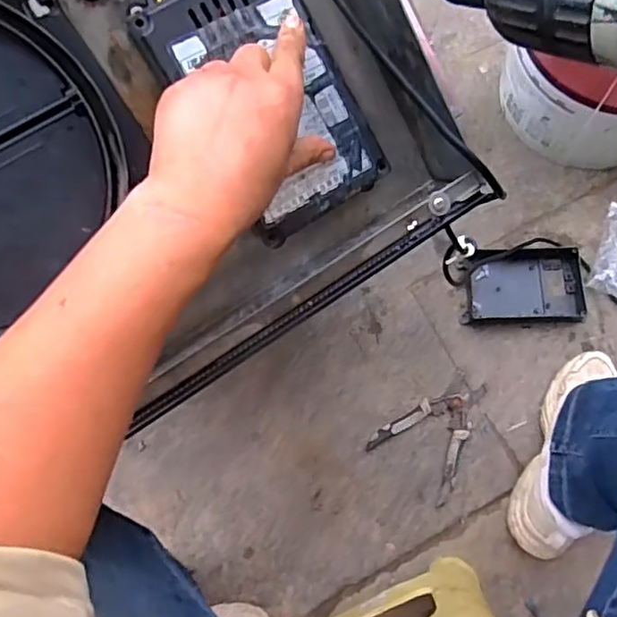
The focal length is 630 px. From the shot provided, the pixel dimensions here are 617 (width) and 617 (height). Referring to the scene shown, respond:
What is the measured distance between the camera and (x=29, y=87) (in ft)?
1.138

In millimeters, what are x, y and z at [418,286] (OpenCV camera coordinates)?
(158, -32, 898)

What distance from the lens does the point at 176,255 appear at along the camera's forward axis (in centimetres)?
30.1

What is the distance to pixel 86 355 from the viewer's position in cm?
27.8

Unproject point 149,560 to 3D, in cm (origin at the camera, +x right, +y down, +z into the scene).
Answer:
(-10.8, 17.2, 46.8)

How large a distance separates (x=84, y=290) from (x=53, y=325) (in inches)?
0.77

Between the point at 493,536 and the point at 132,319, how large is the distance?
0.665 meters

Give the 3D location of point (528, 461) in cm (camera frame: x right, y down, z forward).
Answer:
(28.5, 19.6, 81.4)

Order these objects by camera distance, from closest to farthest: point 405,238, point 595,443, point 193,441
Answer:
point 405,238, point 595,443, point 193,441

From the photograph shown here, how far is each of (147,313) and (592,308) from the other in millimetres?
753

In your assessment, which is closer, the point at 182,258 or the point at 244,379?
the point at 182,258

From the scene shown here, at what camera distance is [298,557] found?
0.817 metres

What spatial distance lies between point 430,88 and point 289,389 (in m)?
0.549

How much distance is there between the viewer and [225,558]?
0.815 meters

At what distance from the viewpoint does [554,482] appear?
2.334 feet

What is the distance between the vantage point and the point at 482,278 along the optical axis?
88.4 cm

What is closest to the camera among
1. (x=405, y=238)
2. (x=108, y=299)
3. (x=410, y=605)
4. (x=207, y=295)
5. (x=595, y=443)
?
(x=108, y=299)

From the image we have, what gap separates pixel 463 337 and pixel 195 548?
434mm

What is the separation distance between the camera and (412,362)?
86.3cm

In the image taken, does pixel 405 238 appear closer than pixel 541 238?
Yes

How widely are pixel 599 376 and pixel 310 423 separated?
38.0cm

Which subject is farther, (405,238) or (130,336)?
(405,238)

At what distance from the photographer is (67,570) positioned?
27.4 cm
